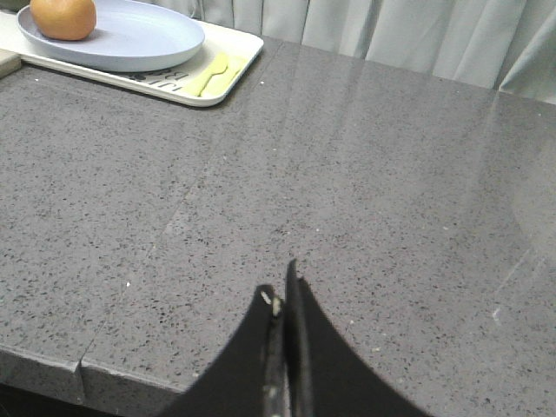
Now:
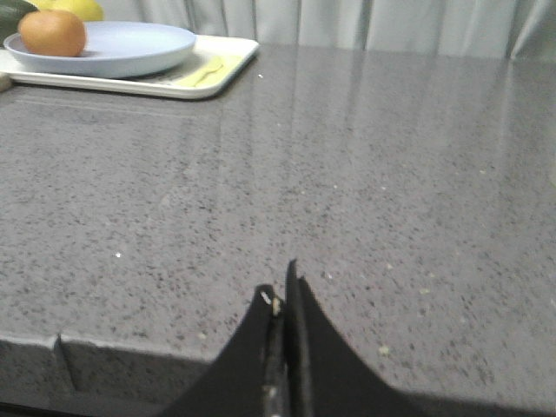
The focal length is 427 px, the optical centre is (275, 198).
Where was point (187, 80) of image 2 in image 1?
[193, 82]
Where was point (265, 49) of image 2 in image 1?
[269, 46]
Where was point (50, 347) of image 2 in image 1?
[72, 370]
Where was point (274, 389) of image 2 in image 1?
on the gripper
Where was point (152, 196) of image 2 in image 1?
[157, 222]
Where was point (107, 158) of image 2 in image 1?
[116, 172]
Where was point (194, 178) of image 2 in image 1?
[194, 205]
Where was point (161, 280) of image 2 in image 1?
[163, 314]
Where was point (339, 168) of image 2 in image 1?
[323, 207]
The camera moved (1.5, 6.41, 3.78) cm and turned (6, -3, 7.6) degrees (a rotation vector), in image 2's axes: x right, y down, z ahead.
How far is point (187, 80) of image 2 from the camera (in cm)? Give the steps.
Same point in image 1: (193, 82)
Lens distortion: small
Without the rotation = (193, 82) rotated by (-6, 3, -7.6) degrees = (206, 140)
Parallax in y = 140 - 80 = 60 px
Pixels from centre = 140 - 198 = -58 px
Depth = (focal length * move down - pixels from centre * move ahead) / parallax = (427 * 6.41 - (-58) * 3.78) / 60 = (2737.07 - (-219.24)) / 60 = 2956.31 / 60 = 49.3 cm
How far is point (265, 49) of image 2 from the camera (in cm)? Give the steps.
Same point in image 1: (269, 46)
Lens distortion: small
Without the rotation = (269, 46) rotated by (-6, 3, -7.6) degrees = (275, 95)
Parallax in y = 95 - 49 = 46 px
Pixels from centre = 95 - 198 = -103 px
Depth = (focal length * move down - pixels from centre * move ahead) / parallax = (427 * 6.41 - (-103) * 3.78) / 46 = (2737.07 - (-389.34)) / 46 = 3126.41 / 46 = 68.0 cm
